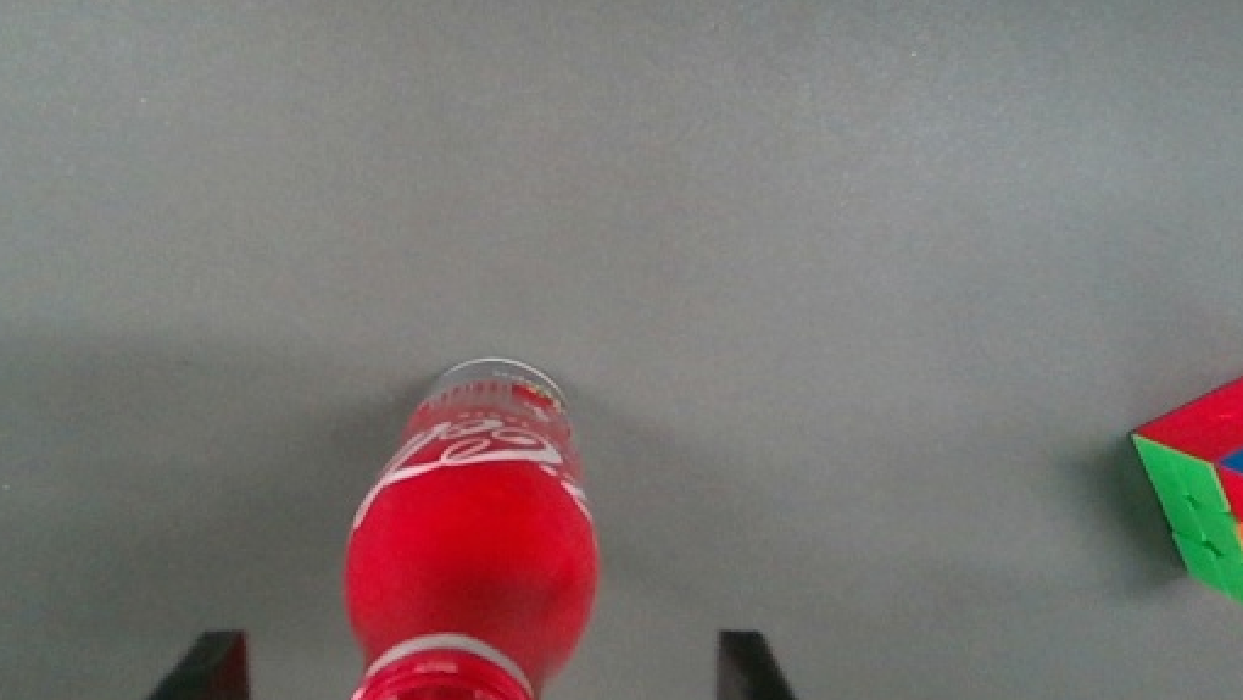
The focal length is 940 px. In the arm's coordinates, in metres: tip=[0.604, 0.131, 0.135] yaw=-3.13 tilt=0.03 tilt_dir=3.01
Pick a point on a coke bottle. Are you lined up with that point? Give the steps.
Coke bottle: at (466, 569)
Where the gripper would land: (471, 660)
Gap right in the image ~ 0.000 m
Gap up in the image ~ 0.013 m
Image right, in the arm's axes = (cos(yaw), sin(yaw)) = (cos(-3.13), sin(-3.13)) = (-1.000, -0.012)
Image up, in the arm's axes = (-sin(yaw), cos(yaw)) = (0.012, -1.000)
Move = gap right * image right + gap up * image up = 0.000 * (-1.000, -0.012) + 0.013 * (0.012, -1.000) = (0.000, -0.013) m
Target = tip + move = (0.604, 0.131) + (0.000, -0.013) = (0.604, 0.118) m
Length of the move = sqrt(0.000**2 + (-0.013)**2) = 0.013 m
Lined up (within 0.02 m)? 0.013 < 0.02, so yes
